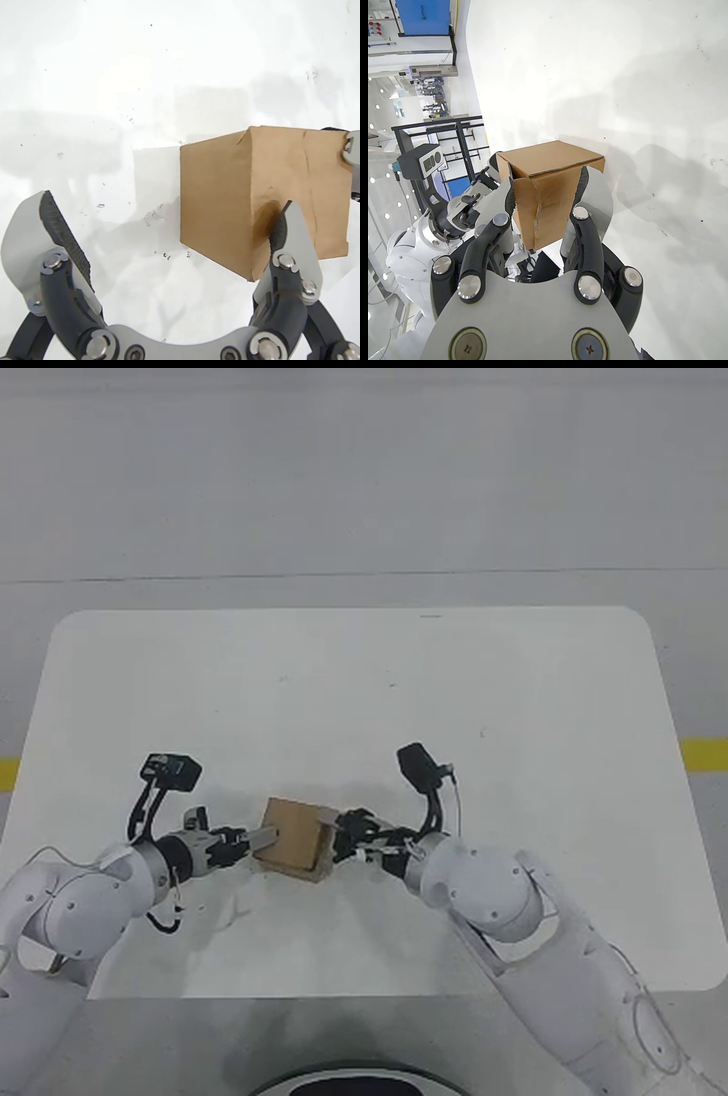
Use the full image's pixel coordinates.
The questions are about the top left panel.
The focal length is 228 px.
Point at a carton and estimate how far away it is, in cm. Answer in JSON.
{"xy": [264, 189], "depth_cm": 11.6}
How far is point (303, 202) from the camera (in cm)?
13.5
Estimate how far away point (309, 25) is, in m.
0.245
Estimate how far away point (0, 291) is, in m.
0.127
